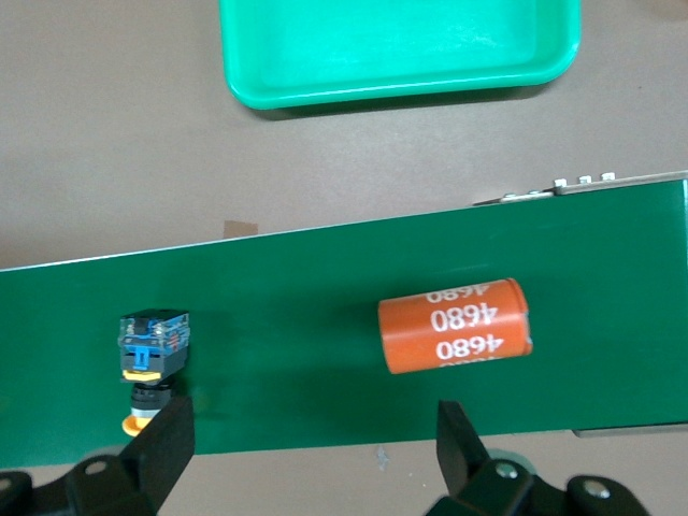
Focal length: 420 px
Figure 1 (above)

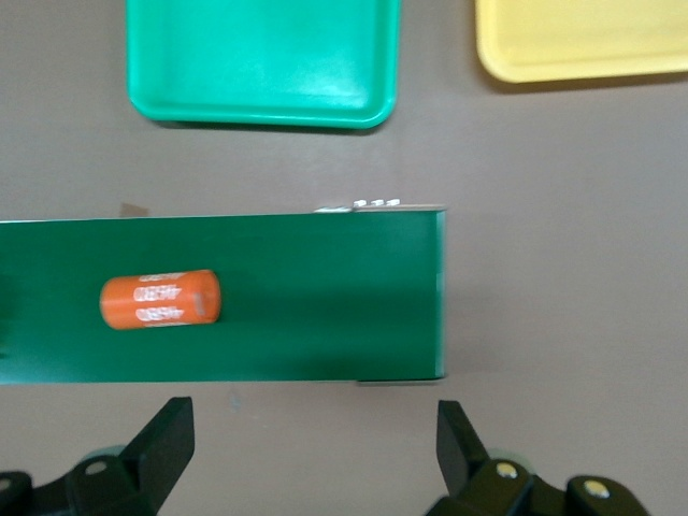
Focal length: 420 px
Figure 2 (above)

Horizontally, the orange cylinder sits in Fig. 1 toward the right.
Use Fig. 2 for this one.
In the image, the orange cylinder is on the left.
